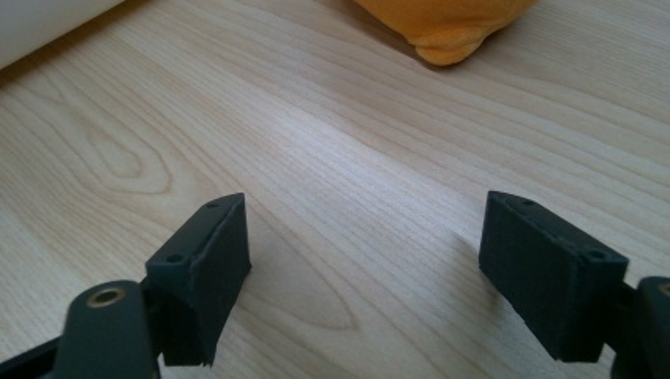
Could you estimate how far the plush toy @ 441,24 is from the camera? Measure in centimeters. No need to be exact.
13 cm
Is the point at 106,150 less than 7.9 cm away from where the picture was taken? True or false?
false
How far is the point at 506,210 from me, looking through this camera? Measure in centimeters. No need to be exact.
8 cm
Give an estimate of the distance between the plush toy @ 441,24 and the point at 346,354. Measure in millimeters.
123 mm
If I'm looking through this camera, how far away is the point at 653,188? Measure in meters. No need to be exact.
0.12 m
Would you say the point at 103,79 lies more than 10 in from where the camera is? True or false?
false
